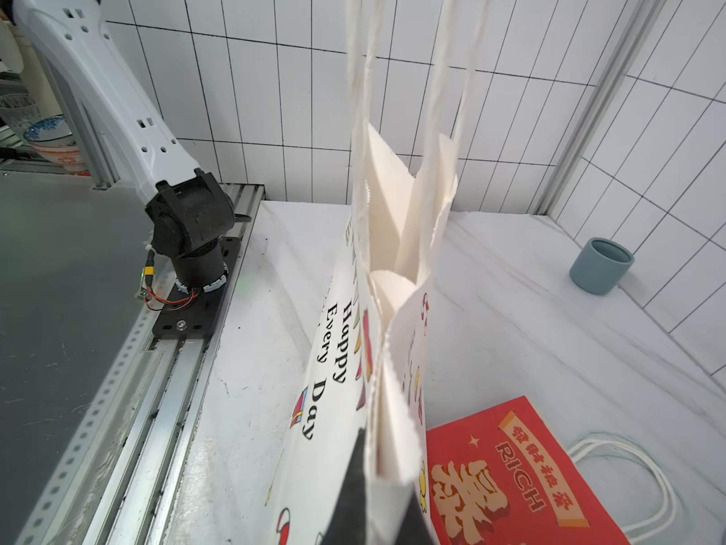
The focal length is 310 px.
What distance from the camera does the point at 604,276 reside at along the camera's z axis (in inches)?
20.11

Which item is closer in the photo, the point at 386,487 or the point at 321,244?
the point at 386,487

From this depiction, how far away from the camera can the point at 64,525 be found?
0.840 ft

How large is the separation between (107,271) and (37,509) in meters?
0.288

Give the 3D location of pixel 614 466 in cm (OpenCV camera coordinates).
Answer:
(27.9, 20.0, 32.6)

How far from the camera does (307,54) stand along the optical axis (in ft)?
1.814

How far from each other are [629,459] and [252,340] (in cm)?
46.6

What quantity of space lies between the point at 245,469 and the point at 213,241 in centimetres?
26.7

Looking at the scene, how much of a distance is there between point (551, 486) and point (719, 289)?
42.1 cm

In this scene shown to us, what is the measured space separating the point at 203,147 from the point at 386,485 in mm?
718

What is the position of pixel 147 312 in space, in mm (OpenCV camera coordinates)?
(-284, 50, 415)

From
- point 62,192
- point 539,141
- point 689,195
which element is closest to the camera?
point 689,195

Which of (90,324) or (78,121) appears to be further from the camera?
(78,121)

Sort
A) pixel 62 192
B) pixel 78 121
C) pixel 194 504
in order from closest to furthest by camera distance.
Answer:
pixel 194 504 < pixel 78 121 < pixel 62 192

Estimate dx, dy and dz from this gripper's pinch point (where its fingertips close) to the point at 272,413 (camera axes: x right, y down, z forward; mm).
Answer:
(-102, 92, 242)

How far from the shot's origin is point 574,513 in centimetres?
28.1

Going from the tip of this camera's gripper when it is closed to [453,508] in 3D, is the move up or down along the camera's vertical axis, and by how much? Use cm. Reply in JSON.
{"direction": "down", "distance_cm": 15.4}

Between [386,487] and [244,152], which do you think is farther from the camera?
[244,152]

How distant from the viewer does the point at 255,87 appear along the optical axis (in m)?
0.580

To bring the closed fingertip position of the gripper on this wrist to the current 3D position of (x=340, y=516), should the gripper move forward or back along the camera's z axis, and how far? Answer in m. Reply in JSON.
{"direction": "back", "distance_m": 0.033}

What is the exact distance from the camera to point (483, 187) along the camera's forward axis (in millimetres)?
747

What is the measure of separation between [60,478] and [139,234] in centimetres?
35.4

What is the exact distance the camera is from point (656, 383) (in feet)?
1.344

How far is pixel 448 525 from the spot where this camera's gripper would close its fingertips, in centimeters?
24.8

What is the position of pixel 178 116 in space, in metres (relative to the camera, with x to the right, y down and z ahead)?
(-0.352, -0.278, 0.597)

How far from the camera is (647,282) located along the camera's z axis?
1.774 feet

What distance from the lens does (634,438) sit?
1.151 ft
